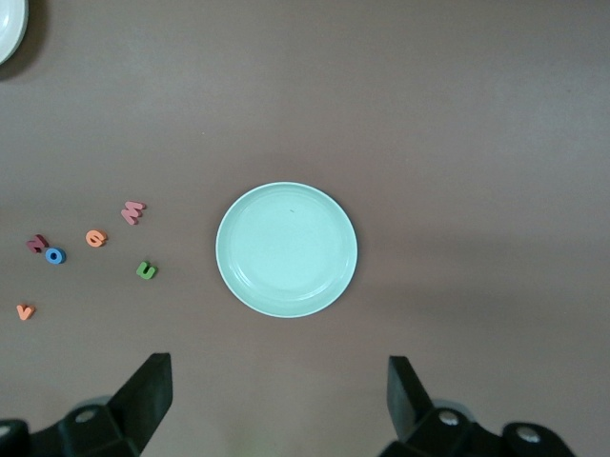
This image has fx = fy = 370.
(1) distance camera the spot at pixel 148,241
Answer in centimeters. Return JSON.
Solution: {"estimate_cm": 55.0}
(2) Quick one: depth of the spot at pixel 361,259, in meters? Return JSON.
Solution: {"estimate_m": 0.539}
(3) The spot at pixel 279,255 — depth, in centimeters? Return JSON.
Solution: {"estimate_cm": 54.1}
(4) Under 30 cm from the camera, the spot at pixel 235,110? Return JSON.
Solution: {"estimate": false}
